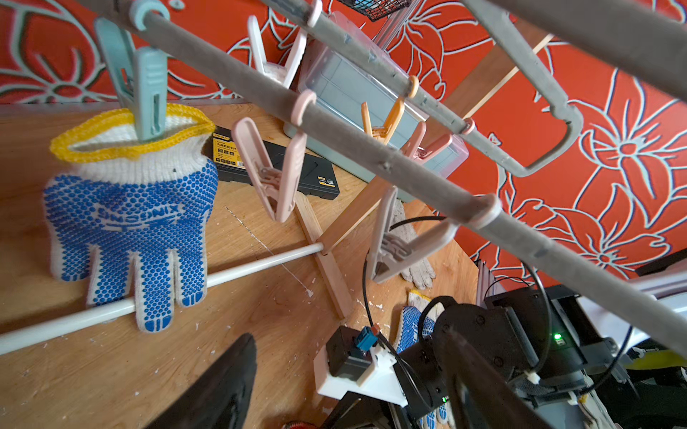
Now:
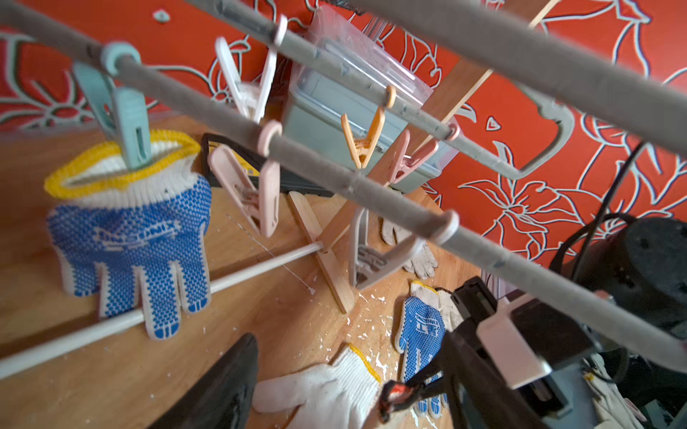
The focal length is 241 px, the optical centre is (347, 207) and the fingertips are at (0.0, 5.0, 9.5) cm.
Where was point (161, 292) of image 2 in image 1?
[156, 282]
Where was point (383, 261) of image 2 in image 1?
[407, 252]
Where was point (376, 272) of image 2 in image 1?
[399, 262]
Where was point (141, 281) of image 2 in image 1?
[136, 268]
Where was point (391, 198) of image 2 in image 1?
[430, 176]
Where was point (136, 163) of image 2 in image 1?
[148, 134]
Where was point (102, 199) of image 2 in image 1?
[108, 171]
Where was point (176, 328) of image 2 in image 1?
[168, 322]
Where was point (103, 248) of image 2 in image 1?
[101, 227]
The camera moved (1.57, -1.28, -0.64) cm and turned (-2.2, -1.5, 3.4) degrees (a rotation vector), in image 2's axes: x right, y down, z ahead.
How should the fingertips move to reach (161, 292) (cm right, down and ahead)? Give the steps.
In image 1: (156, 282)
Lens distortion: small, but non-square pixels can throw off triangulation
Estimated depth ≈ 24.4 cm
Right of the camera ≈ -18.9 cm
Down from the camera ≈ 8.1 cm
From the fingertips = (right, down, depth) − fingertips = (-18.9, 8.1, 24.4) − (0.0, 5.0, 9.5) = (-18.9, 3.1, 14.9) cm
Would the fingertips close on that exact spot? no
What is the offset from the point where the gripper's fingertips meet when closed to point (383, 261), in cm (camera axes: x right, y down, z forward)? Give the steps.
In image 1: (407, 252)
Lens distortion: small
With the camera's turn undone = (407, 252) rotated by (2.2, 1.5, -3.4) degrees = (416, 239)
Shift in x = 416 − 383 = 33 px
Pixels from centre = 416 − 347 = 69 px
Depth = (focal length × move right − pixels from centre × move ahead) ÷ shift = (241 × 1.57 − 69 × (-0.64)) ÷ 33 = (378.37 − (-44.16)) ÷ 33 = 422.53 ÷ 33 = 12.8 cm
Right of the camera ≈ 1.9 cm
Down from the camera ≈ 2.7 cm
From the fingertips = (right, down, depth) − fingertips = (1.9, 2.7, 12.8) − (0.0, 5.0, 9.5) = (1.9, -2.3, 3.3) cm
Would the fingertips close on that exact spot? no
